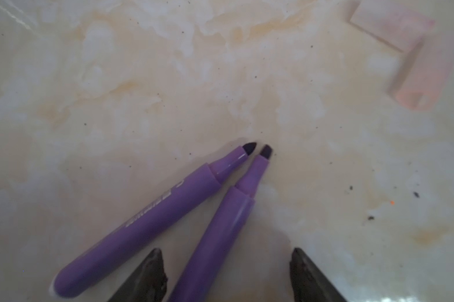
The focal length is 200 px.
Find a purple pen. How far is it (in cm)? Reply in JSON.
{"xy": [134, 234], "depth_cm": 9.6}
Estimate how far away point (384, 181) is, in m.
0.10
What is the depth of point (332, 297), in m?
0.07
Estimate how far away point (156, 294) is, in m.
0.09
